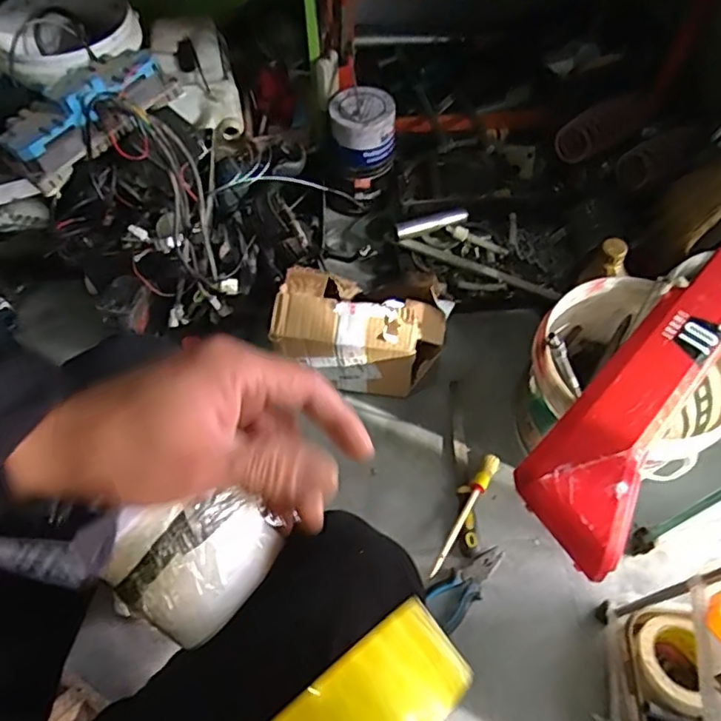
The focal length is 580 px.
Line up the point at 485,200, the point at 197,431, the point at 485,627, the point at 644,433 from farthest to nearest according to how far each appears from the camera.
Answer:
the point at 485,200
the point at 485,627
the point at 644,433
the point at 197,431

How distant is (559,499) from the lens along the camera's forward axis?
0.68 meters

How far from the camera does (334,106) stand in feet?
3.65

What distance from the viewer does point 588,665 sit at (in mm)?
803

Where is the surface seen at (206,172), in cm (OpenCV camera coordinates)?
(-29.3, -36.0, 111.0)

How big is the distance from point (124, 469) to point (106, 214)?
91.5 cm

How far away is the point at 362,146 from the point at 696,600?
2.909 ft

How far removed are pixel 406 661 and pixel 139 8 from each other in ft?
4.28

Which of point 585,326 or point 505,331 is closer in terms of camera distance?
point 585,326

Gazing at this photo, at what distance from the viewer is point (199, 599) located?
0.39m

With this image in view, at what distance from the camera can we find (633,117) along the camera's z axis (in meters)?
1.17

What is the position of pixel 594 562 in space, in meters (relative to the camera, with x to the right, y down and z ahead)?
(0.266, 0.229, 0.662)

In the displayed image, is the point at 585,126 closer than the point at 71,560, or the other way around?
the point at 71,560

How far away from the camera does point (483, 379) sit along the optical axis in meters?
1.04

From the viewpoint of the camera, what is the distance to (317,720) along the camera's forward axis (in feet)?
0.80

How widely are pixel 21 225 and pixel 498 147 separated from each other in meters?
0.95

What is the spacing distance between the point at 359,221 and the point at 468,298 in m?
0.31

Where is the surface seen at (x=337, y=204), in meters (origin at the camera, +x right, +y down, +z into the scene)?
(-0.047, -0.326, 1.217)

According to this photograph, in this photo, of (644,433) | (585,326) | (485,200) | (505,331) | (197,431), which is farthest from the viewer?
(485,200)

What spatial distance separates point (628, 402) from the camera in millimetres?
721

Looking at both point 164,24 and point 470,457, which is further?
point 164,24

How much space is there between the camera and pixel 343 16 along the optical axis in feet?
3.41

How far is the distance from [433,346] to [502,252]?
0.36 meters
